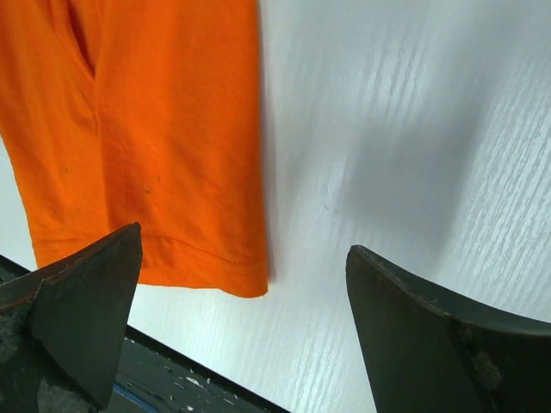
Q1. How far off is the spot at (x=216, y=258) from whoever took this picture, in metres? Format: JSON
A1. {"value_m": 0.219}

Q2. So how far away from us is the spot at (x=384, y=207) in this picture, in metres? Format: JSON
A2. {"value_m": 0.179}

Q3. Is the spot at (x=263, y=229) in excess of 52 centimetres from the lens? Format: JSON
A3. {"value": false}

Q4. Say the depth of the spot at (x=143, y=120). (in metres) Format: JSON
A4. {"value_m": 0.213}

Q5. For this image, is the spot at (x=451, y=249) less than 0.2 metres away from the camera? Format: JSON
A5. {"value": true}

